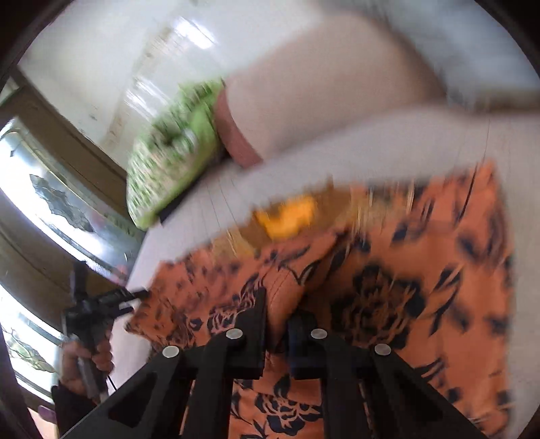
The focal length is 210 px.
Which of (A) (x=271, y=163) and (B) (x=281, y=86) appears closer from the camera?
(B) (x=281, y=86)

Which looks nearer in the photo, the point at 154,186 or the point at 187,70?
the point at 154,186

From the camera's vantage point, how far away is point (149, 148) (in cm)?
37.3

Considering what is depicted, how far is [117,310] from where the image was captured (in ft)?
0.715

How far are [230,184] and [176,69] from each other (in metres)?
0.577

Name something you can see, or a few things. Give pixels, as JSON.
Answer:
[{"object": "orange floral garment", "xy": [387, 269]}]

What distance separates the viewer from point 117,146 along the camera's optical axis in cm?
94.1

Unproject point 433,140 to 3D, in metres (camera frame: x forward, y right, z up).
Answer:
(0.197, 0.220, 0.130)

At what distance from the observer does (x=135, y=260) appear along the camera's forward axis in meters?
1.011

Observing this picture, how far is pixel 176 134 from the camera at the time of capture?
1.414ft

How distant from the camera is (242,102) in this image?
367 mm

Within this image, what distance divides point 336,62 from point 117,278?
4.243 ft

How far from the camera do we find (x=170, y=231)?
56.4 cm

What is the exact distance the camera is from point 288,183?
34.8cm

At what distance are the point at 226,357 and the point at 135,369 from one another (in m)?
0.469

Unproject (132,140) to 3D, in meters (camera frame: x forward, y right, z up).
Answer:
(0.896, -0.804, 0.552)

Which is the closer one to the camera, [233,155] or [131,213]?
[233,155]

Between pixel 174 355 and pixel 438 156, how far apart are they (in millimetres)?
307
